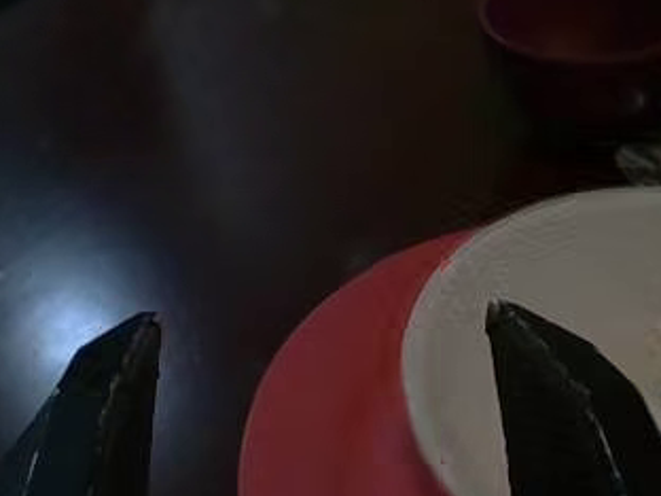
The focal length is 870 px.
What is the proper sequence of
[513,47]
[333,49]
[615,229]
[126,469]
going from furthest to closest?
1. [333,49]
2. [513,47]
3. [615,229]
4. [126,469]

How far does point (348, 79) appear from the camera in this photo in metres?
0.469

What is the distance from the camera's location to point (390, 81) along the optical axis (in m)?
0.459

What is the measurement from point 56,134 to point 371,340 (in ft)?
0.842

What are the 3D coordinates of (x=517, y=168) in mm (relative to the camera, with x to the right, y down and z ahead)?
(78, -34, 374)

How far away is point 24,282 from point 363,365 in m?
0.171

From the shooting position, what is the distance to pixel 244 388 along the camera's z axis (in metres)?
0.306

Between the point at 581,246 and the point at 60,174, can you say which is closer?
the point at 581,246

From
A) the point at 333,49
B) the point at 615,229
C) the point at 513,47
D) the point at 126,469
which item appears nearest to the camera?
the point at 126,469

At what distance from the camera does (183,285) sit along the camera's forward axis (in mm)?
359

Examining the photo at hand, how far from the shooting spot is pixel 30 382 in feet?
1.078

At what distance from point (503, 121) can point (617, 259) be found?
136mm

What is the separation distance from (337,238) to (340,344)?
0.243ft

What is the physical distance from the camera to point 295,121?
44.6cm

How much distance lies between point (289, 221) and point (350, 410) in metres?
0.122

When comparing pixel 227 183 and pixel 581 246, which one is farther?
pixel 227 183

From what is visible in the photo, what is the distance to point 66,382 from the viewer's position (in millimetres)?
89

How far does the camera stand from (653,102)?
35.9 centimetres

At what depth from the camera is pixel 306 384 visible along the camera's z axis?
28.9 cm

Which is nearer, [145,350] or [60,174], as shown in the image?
[145,350]

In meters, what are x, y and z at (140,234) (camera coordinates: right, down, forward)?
(-0.087, -0.007, 0.391)

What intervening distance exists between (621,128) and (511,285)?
12.3 cm

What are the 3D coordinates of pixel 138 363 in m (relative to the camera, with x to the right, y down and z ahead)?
(-0.021, 0.013, 0.094)
